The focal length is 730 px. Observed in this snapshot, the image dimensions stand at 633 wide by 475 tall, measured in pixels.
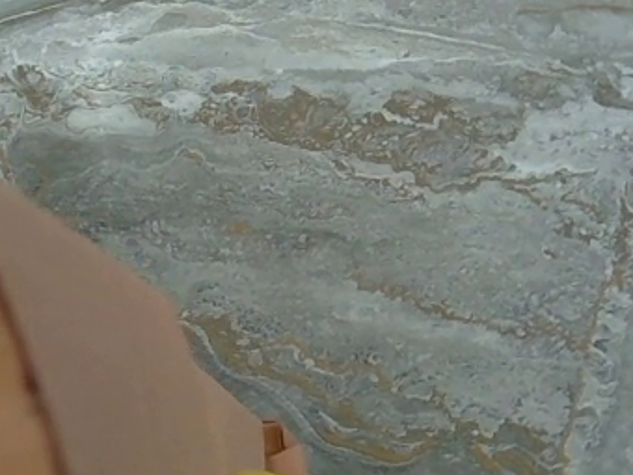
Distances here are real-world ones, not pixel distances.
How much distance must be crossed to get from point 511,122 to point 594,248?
0.057 metres

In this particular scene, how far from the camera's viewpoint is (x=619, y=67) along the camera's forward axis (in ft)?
0.942

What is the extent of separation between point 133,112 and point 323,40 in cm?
8.4

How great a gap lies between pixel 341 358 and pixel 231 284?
0.149 ft

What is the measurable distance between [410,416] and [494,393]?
1.02 inches

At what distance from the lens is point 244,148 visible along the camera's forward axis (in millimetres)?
277

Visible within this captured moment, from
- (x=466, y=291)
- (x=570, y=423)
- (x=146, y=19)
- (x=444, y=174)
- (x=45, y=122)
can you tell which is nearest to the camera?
(x=570, y=423)

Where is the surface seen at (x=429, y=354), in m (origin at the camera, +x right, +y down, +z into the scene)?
(0.034, 0.037, 0.233)

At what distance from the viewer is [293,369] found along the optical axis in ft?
0.761

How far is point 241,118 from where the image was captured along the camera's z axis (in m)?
0.284

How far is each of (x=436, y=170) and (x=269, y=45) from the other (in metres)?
0.091

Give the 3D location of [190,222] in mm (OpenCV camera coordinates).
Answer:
(-46, -5, 261)

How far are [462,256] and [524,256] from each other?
0.019 m

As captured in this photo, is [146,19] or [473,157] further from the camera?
[146,19]

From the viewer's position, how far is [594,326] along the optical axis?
236 millimetres

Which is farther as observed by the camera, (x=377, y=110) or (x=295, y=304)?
(x=377, y=110)

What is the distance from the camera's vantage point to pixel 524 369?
229 millimetres

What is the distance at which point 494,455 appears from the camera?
0.217 m

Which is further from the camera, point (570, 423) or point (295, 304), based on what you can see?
point (295, 304)

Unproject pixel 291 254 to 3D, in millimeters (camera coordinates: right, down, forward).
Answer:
(-9, 6, 253)

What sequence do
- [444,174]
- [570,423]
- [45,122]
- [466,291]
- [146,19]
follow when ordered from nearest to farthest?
[570,423], [466,291], [444,174], [45,122], [146,19]

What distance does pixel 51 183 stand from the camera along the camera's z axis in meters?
0.273

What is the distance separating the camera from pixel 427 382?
8.99 inches
